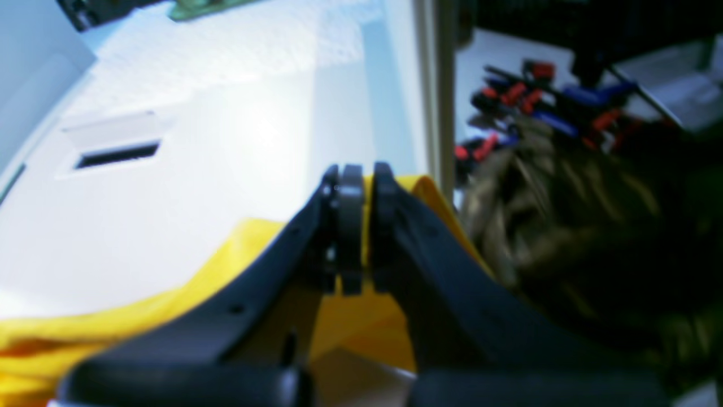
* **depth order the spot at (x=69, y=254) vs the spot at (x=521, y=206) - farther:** The spot at (x=69, y=254)
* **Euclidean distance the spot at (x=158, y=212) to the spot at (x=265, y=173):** 0.182 m
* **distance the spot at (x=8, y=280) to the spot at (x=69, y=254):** 0.101 m
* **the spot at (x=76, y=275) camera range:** 0.451 m
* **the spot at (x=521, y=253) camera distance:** 0.264 m
